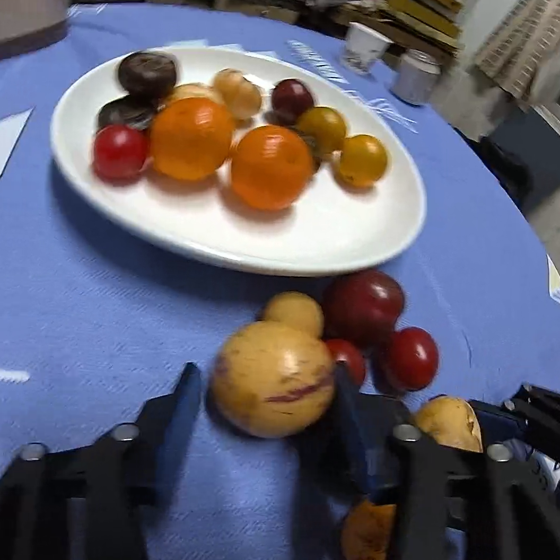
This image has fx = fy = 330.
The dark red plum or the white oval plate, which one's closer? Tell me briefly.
The nearer one is the dark red plum.

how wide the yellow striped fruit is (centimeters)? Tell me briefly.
Close to 4.2 cm.

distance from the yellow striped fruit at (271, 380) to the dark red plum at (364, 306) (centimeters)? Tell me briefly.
Looks like 6.0 cm.

